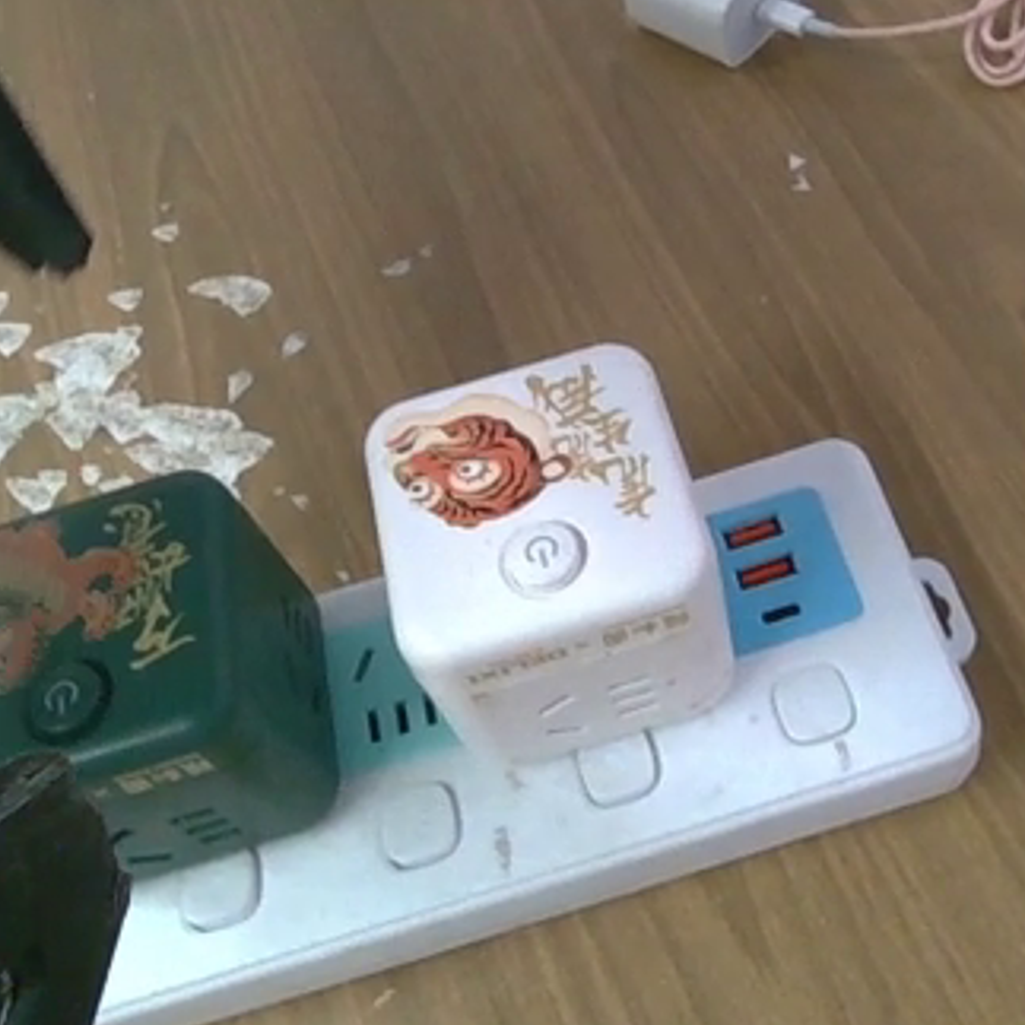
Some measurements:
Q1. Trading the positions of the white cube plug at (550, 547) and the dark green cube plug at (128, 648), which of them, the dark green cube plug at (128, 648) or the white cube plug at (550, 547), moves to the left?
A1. the white cube plug

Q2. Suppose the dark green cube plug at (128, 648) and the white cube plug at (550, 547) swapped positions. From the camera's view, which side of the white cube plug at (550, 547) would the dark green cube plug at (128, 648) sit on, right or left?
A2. right

